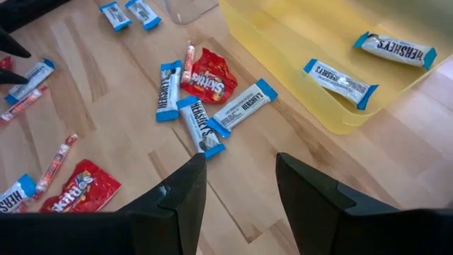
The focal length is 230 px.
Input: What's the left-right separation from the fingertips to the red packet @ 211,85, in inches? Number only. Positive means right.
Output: -1.1
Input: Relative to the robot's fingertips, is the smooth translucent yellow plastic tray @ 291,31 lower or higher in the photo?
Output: higher
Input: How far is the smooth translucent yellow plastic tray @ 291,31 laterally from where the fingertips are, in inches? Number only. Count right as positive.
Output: 3.5
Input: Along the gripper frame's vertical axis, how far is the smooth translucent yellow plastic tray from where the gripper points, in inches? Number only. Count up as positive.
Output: 2.6
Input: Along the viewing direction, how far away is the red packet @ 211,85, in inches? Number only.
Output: 12.3
